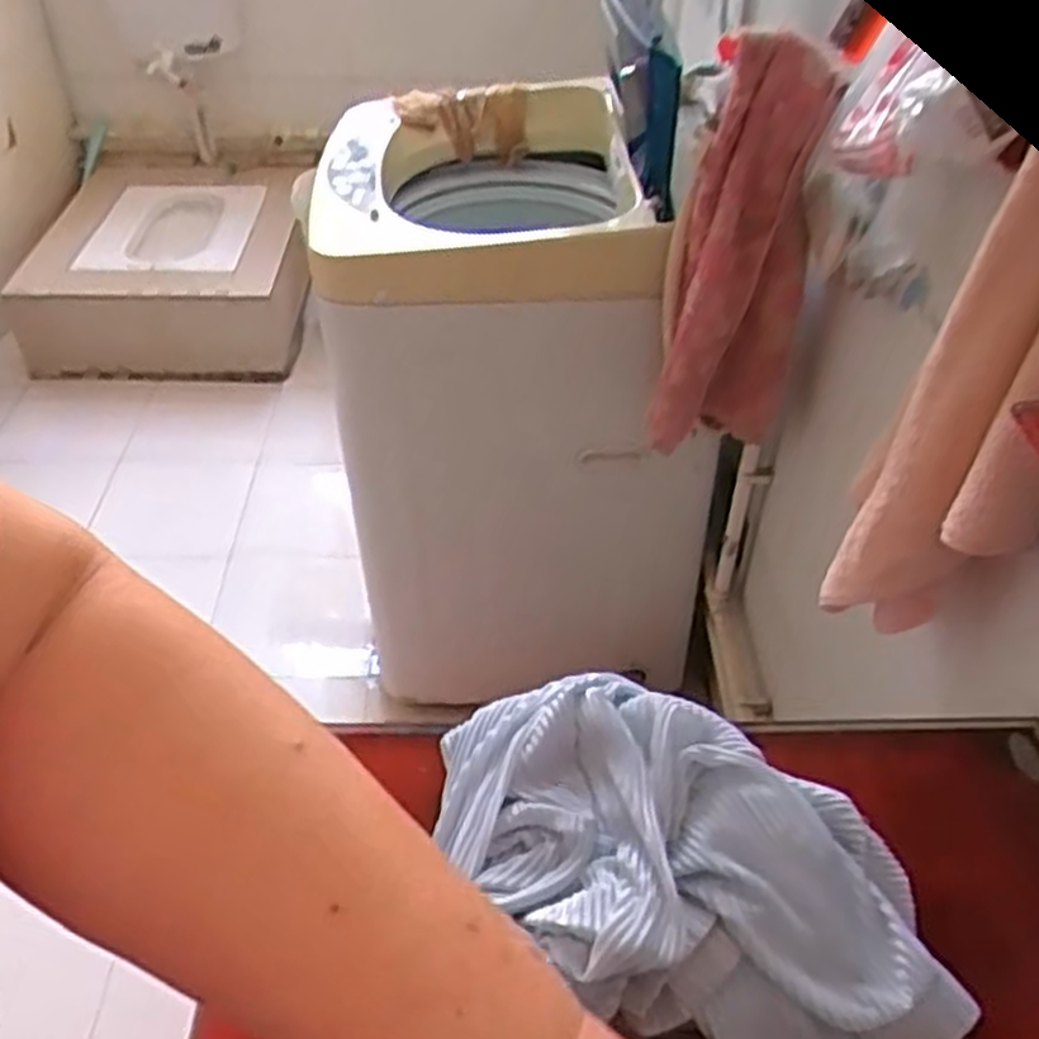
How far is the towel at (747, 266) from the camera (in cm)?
90.1
